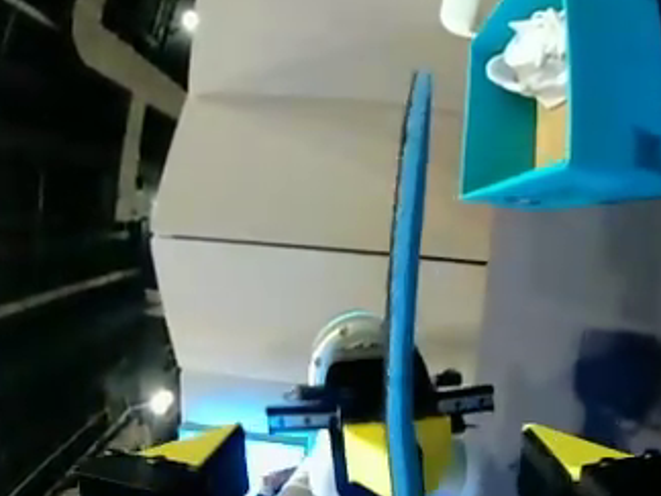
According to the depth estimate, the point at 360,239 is 1.70 m from the camera.
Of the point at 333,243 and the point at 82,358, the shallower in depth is the point at 333,243.
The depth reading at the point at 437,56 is 1.75 m.
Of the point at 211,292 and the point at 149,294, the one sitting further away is the point at 149,294.
